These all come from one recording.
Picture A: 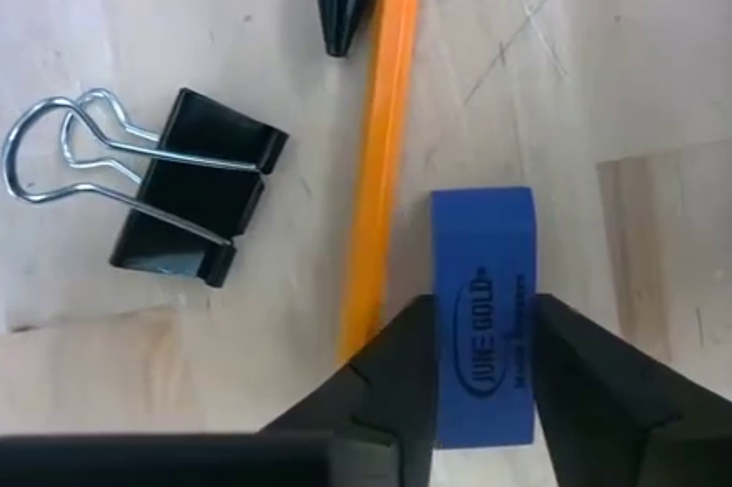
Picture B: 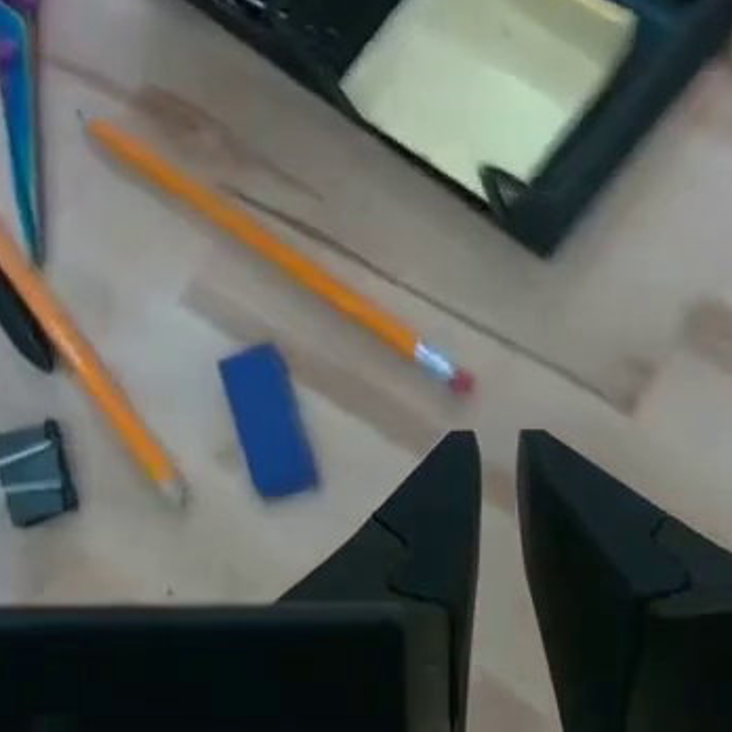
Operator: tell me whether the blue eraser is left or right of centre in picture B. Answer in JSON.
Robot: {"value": "left"}
